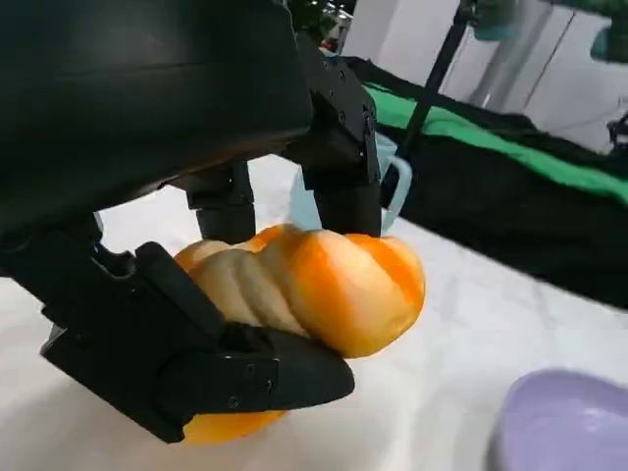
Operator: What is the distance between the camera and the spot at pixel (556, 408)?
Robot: about 21.5 cm
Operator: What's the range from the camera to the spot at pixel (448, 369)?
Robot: about 25.4 cm
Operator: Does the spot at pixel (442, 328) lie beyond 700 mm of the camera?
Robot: no
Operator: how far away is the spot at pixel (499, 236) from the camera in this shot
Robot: about 64.6 cm
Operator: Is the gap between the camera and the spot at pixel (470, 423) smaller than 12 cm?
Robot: no
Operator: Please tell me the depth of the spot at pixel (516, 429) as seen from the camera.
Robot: about 19.5 cm
